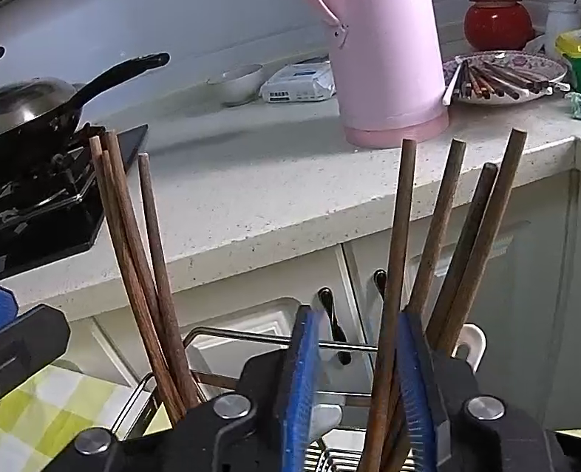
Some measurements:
how far away is the surface at (176, 250) from the surface at (142, 89)
In centimetres, please. Number only. Answer: 62.0
how far away is the surface at (195, 328) from the surface at (87, 373)
In centimetres, please. Number only. Answer: 16.2
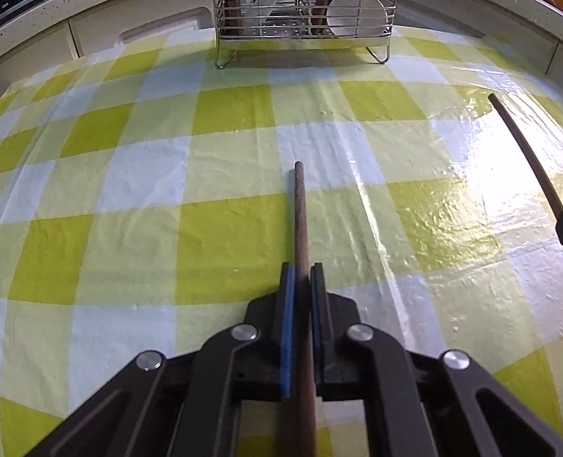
how far away is the surface at (82, 146) from the surface at (384, 280)
In centimetres, please. Number only. Answer: 22.3
how far away is the surface at (164, 338) from the surface at (74, 15)
In centimetres, please. Number only. Answer: 46.1
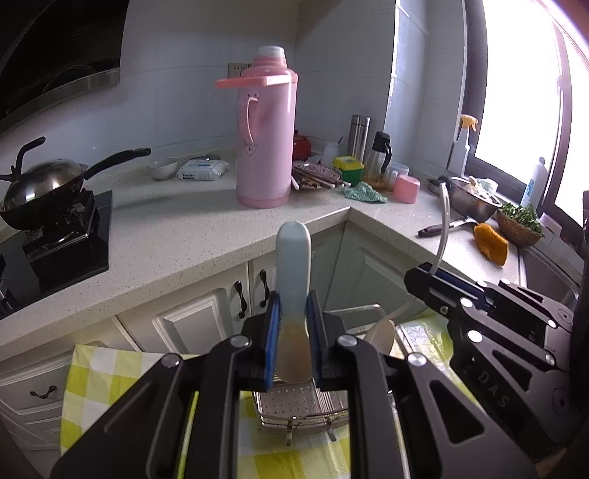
how far away is the surface at (423, 288) from the surface at (282, 324)
In centimetres, please. Number only. Answer: 8.9
how far away is the surface at (272, 349) from the surface at (181, 243)
In centimetres, please. Number only. Answer: 36.7
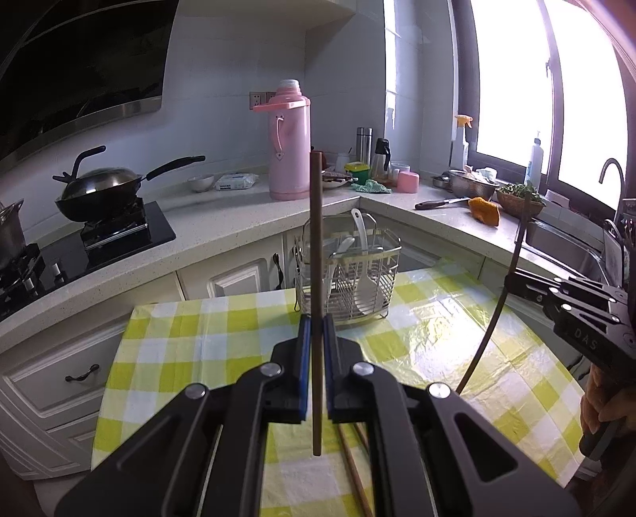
how far away is the surface at (137, 409) from the surface at (248, 139)
In centimetres, please. Number only. Answer: 110.8
how far away is the surface at (301, 395) from the surface at (416, 310)
In centimetres, please. Number only. Answer: 42.5
